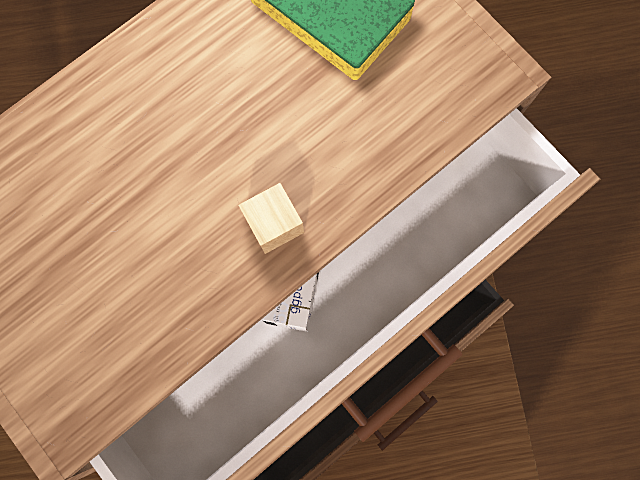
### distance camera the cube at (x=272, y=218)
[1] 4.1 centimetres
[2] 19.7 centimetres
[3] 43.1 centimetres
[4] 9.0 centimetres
[3] 43.1 centimetres

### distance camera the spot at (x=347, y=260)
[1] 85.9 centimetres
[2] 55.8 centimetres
[2] 55.8 centimetres

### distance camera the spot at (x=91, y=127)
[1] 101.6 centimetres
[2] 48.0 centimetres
[2] 48.0 centimetres

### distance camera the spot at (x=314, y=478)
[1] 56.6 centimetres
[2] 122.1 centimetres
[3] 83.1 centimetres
[3] 83.1 centimetres

